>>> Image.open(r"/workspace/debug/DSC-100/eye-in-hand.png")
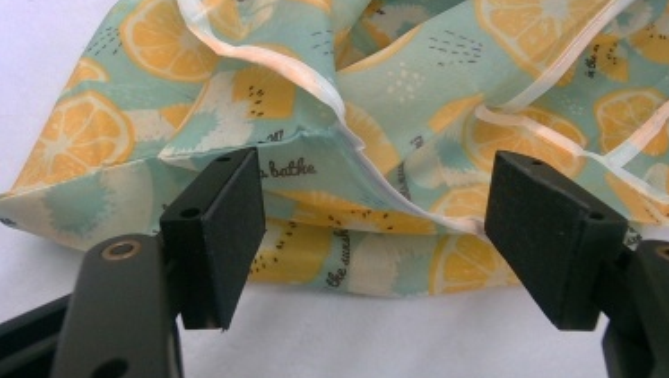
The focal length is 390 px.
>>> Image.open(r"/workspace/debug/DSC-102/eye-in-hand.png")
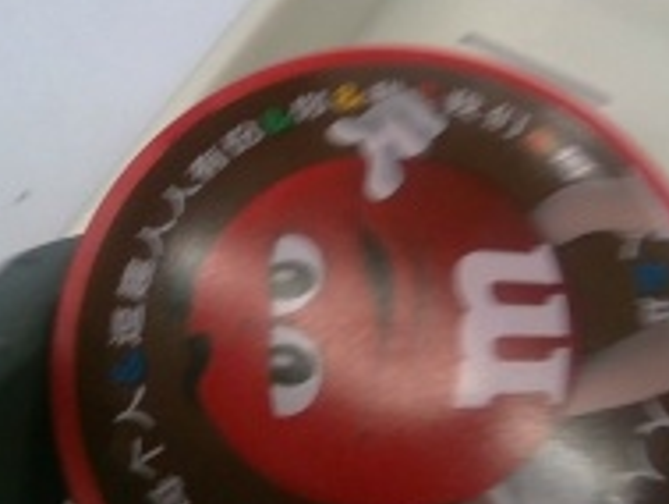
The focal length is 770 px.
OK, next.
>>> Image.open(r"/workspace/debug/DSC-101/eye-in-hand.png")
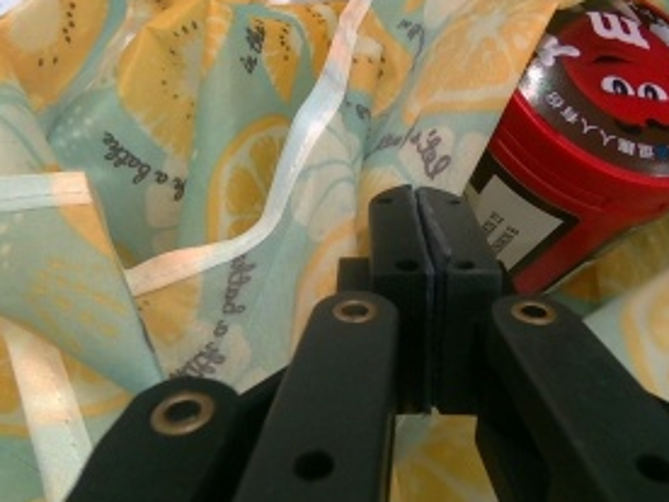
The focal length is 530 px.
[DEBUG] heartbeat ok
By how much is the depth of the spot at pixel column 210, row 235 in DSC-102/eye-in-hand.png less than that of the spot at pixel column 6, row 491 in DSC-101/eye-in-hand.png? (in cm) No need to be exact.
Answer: 3 cm
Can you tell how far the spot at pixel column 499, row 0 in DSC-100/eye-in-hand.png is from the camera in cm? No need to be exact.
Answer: 14 cm
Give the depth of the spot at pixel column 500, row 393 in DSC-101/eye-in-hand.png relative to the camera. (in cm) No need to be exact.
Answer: 7 cm
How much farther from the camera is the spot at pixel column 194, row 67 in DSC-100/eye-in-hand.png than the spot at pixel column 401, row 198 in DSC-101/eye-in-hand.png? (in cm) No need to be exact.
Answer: 5 cm
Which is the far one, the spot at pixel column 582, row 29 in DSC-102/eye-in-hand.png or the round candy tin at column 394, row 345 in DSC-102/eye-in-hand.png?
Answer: the spot at pixel column 582, row 29 in DSC-102/eye-in-hand.png
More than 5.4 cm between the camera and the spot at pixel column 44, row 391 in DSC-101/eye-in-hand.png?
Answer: yes
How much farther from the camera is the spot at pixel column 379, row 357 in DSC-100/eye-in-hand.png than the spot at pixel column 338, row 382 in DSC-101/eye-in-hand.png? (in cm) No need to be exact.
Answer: 8 cm
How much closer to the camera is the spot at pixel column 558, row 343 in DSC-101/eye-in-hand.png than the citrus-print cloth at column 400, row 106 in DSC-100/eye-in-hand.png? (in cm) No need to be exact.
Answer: 6 cm
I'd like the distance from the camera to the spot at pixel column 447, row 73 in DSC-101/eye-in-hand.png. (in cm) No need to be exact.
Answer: 12 cm
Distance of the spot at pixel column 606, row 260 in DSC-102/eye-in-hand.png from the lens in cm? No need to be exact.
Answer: 8 cm
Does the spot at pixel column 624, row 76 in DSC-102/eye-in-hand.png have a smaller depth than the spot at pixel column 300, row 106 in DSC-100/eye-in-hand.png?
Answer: no
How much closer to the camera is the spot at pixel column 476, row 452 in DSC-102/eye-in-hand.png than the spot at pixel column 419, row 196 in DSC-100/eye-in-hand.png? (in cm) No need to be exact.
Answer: 7 cm
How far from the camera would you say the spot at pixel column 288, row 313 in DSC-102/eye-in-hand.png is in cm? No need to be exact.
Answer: 8 cm
